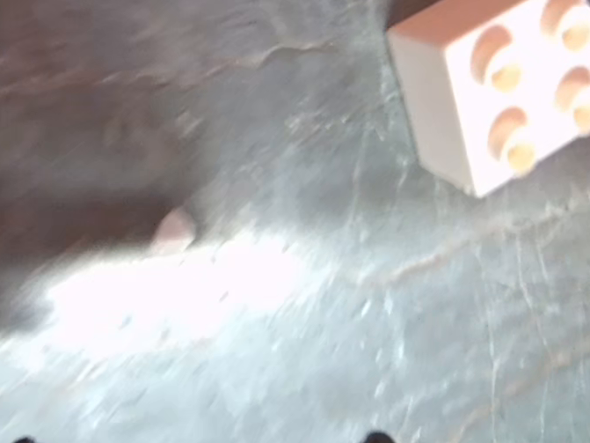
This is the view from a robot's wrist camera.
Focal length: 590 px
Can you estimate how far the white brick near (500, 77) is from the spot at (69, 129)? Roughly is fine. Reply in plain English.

The estimated distance from the white brick near (500, 77) to the spot at (69, 129) is 81 mm.

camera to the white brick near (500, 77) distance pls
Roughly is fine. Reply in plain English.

The white brick near (500, 77) is at a depth of 116 mm.

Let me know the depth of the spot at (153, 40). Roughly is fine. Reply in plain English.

In this image, the depth of the spot at (153, 40) is roughly 104 mm.

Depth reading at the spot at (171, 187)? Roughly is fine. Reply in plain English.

The spot at (171, 187) has a depth from the camera of 117 mm.

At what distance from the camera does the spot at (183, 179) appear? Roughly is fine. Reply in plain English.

The range from the camera to the spot at (183, 179) is 117 mm.

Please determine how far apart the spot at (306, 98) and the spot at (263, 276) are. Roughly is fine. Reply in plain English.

The estimated distance from the spot at (263, 276) to the spot at (306, 98) is 38 mm.

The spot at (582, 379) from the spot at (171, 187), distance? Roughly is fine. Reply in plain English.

The direct distance between the spot at (582, 379) and the spot at (171, 187) works out to 145 mm.

